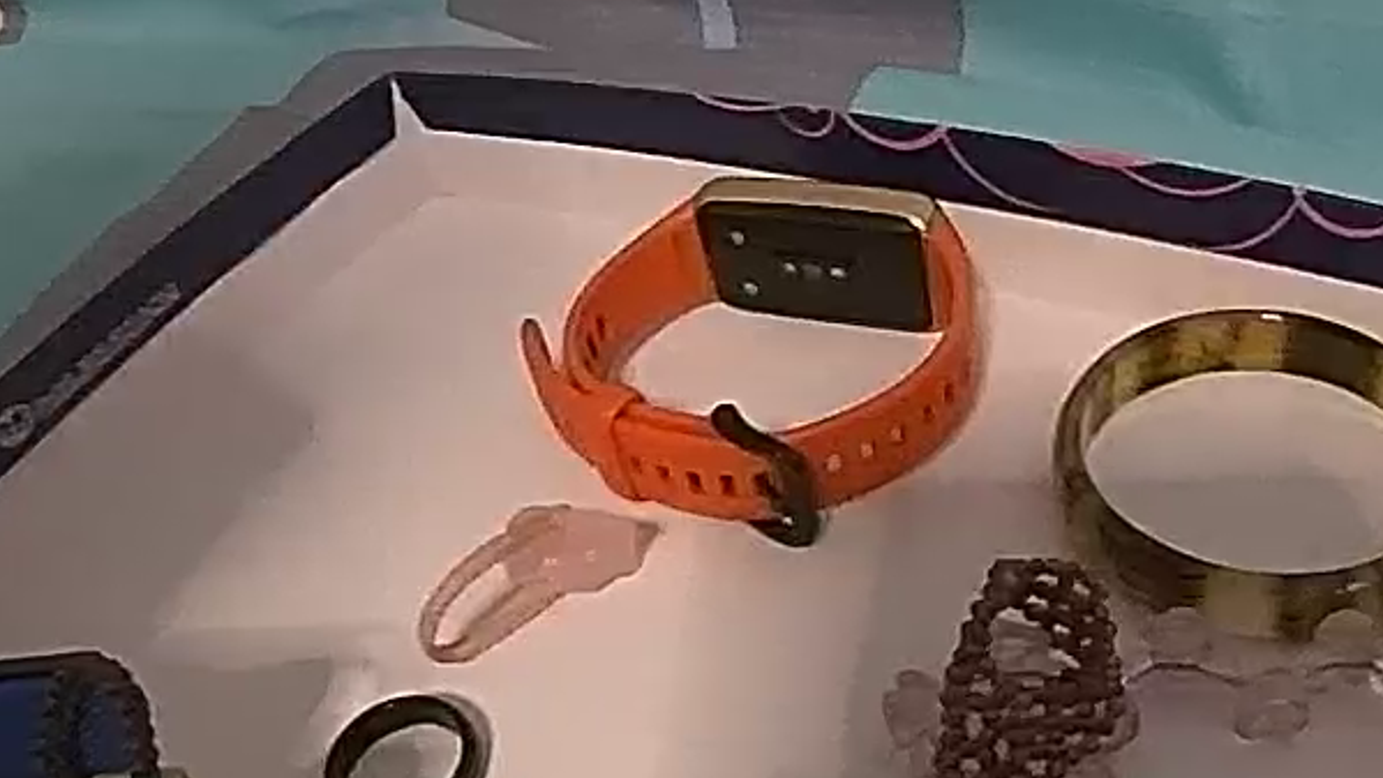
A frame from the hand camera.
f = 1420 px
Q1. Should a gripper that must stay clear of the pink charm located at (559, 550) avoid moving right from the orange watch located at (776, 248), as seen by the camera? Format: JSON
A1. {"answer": "no"}

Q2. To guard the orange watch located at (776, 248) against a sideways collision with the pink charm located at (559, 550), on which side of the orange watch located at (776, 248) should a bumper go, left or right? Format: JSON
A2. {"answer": "left"}

